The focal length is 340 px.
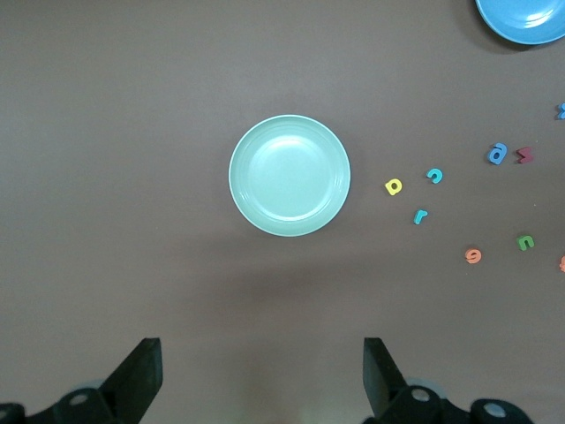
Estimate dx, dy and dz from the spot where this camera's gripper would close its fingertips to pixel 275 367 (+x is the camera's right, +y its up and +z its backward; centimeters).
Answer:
(-0.7, -22.7, -48.4)

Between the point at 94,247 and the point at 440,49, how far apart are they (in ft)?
2.214

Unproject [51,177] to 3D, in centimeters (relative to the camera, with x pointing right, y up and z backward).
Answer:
(-39.9, 6.5, -58.0)

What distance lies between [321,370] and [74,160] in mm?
582

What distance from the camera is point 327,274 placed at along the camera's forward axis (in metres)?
0.614

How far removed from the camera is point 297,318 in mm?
629

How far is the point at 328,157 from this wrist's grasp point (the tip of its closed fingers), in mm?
439

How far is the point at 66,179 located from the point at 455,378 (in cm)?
80.1

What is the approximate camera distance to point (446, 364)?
2.129 ft

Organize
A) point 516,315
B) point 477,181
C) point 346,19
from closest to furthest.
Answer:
1. point 346,19
2. point 477,181
3. point 516,315

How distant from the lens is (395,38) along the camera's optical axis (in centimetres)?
54.1

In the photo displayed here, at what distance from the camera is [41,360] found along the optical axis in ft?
2.113

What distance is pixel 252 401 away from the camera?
662 mm

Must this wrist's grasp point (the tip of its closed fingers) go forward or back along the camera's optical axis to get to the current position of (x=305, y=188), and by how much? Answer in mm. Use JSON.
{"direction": "forward", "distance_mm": 414}

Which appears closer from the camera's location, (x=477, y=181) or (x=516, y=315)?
(x=477, y=181)

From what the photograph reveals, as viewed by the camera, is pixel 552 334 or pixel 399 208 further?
pixel 552 334

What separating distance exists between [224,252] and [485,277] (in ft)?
1.557

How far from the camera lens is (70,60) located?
545mm

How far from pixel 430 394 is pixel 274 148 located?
494 millimetres

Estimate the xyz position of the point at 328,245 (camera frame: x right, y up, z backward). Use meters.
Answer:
(0.077, -0.052, -0.604)

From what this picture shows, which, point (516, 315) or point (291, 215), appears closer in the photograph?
point (291, 215)

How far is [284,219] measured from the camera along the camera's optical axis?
0.586 metres

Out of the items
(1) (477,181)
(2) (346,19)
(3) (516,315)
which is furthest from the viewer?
(3) (516,315)

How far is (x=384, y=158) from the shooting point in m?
0.577

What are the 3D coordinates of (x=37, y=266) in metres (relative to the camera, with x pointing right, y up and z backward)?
(-0.445, -0.091, -0.609)

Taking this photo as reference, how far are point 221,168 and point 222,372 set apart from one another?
15.18 inches

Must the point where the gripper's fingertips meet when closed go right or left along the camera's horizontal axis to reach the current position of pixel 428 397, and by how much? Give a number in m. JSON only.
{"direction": "right", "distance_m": 0.053}
